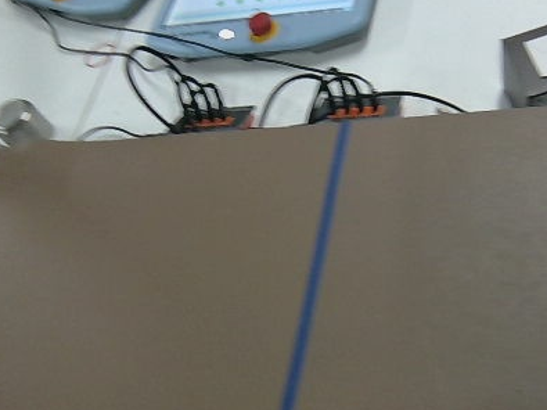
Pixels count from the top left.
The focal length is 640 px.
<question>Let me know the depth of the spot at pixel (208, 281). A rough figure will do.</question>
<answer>49 cm</answer>
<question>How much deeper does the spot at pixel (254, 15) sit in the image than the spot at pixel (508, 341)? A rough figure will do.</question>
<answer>32 cm</answer>
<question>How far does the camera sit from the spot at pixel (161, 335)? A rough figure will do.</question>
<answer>48 cm</answer>
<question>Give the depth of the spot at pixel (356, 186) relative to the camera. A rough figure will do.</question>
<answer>51 cm</answer>
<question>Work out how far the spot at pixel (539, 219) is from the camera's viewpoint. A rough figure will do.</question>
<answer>45 cm</answer>
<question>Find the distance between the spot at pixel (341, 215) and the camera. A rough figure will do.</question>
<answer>49 cm</answer>
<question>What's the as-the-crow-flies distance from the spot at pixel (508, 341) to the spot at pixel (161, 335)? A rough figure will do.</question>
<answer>25 cm</answer>
